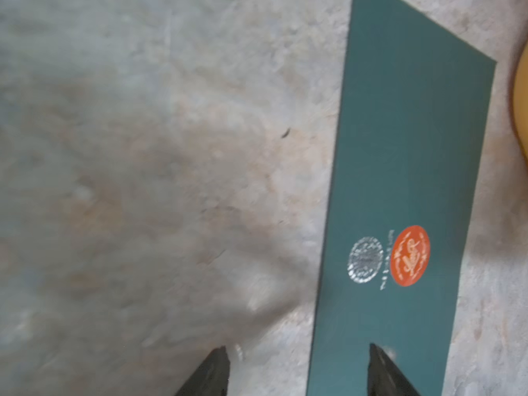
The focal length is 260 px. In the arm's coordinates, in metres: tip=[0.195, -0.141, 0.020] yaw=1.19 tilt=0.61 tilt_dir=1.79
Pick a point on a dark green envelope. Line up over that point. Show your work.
Dark green envelope: at (418, 80)
Where the gripper would land: (284, 333)
Error right in the image: about 0.072 m
Error up in the image: about 0.101 m
Image right, in the arm's axes = (cos(yaw), sin(yaw)) = (cos(1.19), sin(1.19)) = (0.372, 0.928)
Image up, in the arm's axes = (-sin(yaw), cos(yaw)) = (-0.928, 0.372)
Move = error right * image right + error up * image up = 0.072 * (0.372, 0.928) + 0.101 * (-0.928, 0.372) = (-0.067, 0.104) m
Goal = tip + move = (0.195, -0.141) + (-0.067, 0.104) = (0.128, -0.037) m
Length of the move = sqrt((-0.067)^2 + 0.104^2) = 0.124 m
Lined up to begin with (within 0.02 m)? 0.124 >= 0.02, so no
